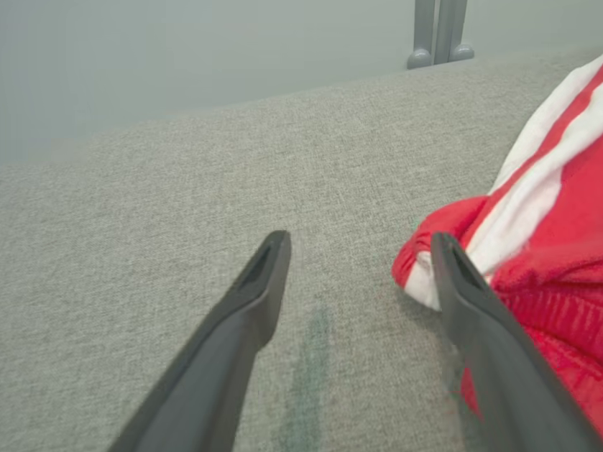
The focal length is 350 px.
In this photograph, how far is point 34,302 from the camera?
17.4 cm

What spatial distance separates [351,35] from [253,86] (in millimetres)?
168

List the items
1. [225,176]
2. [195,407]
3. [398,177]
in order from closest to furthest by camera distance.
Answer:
[195,407] → [398,177] → [225,176]

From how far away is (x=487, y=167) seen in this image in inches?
6.56

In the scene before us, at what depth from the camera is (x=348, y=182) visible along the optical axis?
0.590 feet

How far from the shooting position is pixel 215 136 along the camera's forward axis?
0.787 ft

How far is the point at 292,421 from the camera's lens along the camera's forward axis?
0.378 feet

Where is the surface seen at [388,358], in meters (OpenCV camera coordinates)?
(0.030, 0.046, 0.120)

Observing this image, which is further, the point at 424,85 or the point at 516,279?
the point at 424,85

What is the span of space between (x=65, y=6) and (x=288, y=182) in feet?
1.54

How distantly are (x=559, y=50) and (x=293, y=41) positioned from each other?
36.5cm

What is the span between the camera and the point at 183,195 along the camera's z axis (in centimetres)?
20.1

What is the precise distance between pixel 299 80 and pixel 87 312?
1.595 ft

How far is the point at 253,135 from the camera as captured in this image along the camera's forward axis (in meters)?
0.23

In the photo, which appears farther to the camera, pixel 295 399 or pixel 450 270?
pixel 295 399

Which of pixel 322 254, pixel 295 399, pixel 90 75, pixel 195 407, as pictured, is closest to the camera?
pixel 195 407

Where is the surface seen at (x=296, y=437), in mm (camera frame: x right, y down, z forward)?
(-2, 67, 112)

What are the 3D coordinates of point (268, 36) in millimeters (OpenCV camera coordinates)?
(-46, -271, 505)

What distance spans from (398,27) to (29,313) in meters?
0.54

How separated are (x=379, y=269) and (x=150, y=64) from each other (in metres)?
0.52

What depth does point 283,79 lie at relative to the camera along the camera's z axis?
555mm

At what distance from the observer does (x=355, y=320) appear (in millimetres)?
131

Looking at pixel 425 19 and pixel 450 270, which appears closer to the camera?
pixel 450 270
